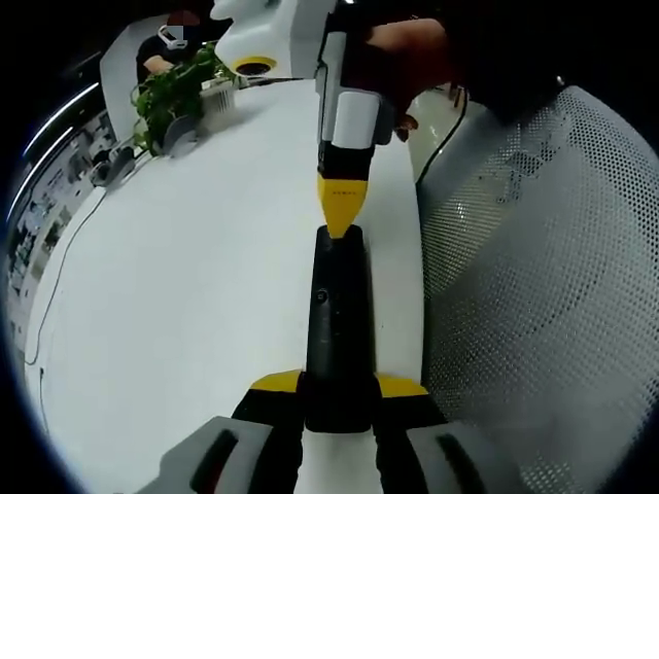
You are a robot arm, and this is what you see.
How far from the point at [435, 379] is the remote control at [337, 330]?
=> about 0.08 meters
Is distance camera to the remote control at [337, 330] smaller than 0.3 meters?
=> yep
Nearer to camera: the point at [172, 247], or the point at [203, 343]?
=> the point at [203, 343]
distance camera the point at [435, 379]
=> about 0.13 meters
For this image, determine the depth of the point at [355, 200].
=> about 0.13 meters
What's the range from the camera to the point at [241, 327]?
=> about 0.14 meters
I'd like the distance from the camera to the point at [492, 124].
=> about 0.13 meters
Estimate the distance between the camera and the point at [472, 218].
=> about 0.15 meters
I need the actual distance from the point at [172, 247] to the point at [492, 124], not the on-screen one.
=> about 0.34 meters
